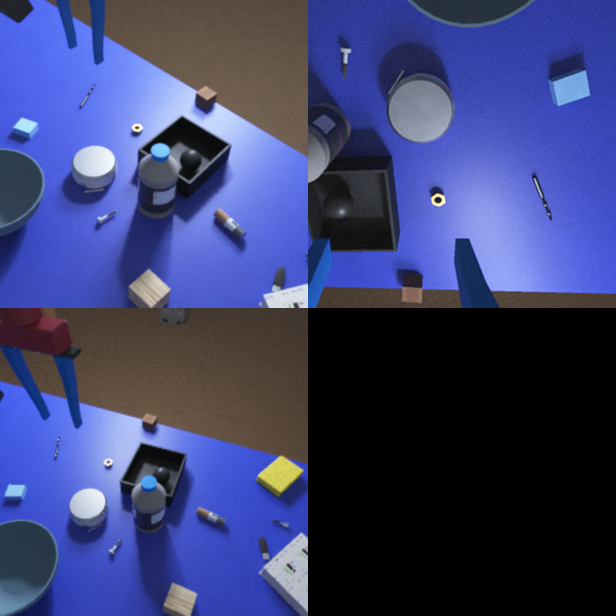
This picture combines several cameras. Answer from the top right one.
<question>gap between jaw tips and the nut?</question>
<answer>It's 31.1 cm.</answer>
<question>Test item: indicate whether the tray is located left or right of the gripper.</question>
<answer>Left, that's it.</answer>
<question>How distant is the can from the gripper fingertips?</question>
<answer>About 24.3 cm straight-line.</answer>
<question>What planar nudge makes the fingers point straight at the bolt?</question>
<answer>Correction is 7.7 cm left and 6.1 cm up.</answer>
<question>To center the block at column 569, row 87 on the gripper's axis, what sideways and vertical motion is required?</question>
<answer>Correction is 19.6 cm right and 3.2 cm up.</answer>
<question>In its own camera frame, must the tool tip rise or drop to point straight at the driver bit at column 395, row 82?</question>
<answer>It has to go up to point at the driver bit at column 395, row 82.</answer>
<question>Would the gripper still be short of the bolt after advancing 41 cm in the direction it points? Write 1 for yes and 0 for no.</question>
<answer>0</answer>
